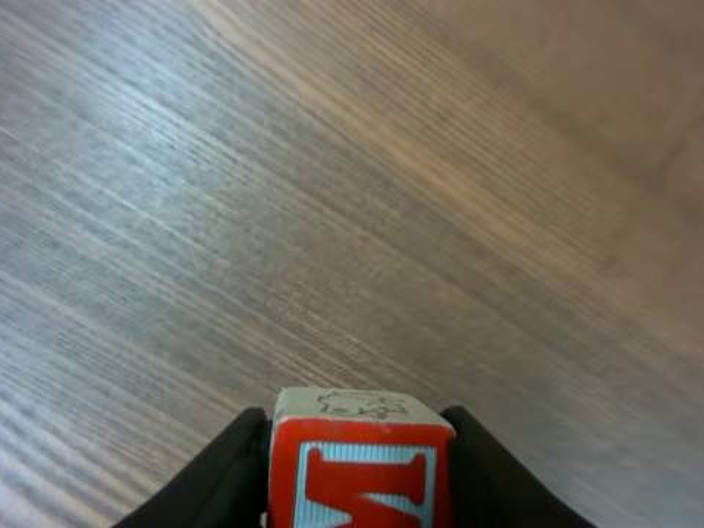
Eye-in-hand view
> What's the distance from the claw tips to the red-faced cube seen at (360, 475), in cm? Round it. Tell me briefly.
From the end effector fingertips to the red-faced cube seen at (360, 475) it is 2 cm.
